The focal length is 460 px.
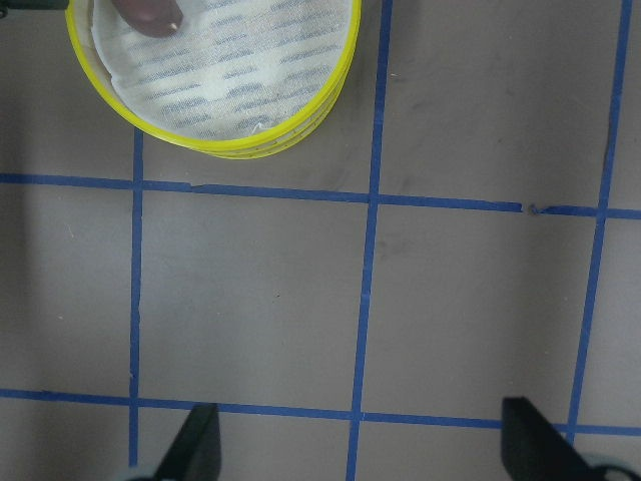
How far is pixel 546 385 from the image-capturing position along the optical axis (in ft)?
1.653

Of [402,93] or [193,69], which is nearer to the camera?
[193,69]

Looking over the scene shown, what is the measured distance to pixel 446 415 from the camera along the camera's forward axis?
0.509 m

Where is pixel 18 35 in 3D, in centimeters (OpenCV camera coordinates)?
(-31.1, -20.4, 46.3)

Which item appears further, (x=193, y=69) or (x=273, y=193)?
(x=273, y=193)

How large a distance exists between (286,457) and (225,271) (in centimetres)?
22.1

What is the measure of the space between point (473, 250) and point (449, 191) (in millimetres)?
67

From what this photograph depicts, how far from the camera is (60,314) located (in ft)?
1.639

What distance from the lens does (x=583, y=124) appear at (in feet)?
1.535

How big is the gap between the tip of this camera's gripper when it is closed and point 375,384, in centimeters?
36.3

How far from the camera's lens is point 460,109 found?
46.8cm

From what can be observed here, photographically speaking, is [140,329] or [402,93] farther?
[140,329]

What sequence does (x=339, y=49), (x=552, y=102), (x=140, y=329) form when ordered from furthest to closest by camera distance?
(x=140, y=329) → (x=552, y=102) → (x=339, y=49)

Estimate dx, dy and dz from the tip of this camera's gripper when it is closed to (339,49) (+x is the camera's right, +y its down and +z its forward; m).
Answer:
(-0.001, -0.212, 0.216)

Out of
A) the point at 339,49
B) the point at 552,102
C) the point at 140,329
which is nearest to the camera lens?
the point at 339,49

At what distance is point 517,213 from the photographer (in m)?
0.481

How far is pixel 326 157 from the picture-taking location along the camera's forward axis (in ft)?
1.561

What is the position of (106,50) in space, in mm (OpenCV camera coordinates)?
(-177, -151, 372)

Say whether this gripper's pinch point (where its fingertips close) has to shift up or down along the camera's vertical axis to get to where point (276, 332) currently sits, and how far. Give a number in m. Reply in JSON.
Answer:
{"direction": "down", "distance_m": 0.042}

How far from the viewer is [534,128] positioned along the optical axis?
0.469 metres

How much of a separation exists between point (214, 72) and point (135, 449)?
41.7 centimetres

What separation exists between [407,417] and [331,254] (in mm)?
201

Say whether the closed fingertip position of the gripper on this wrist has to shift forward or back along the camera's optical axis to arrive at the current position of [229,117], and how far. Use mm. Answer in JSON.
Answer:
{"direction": "forward", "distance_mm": 227}

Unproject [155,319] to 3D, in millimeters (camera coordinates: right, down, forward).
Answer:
(-184, 88, 499)

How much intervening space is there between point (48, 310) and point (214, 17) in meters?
0.354

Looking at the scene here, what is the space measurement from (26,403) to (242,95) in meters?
0.423

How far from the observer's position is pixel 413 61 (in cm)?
46.3
